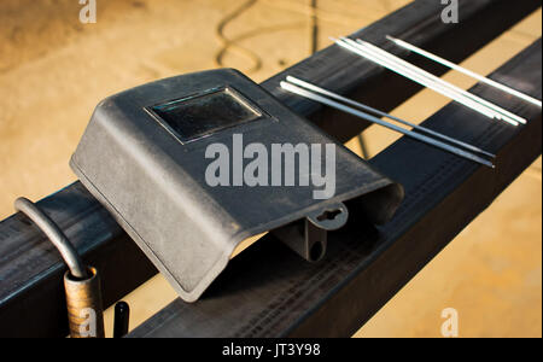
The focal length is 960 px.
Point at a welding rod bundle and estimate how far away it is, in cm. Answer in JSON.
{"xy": [427, 81], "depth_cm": 137.6}
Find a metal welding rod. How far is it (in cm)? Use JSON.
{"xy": [383, 123], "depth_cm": 126.7}
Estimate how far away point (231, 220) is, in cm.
94.1
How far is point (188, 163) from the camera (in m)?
1.004
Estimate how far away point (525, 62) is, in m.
1.497
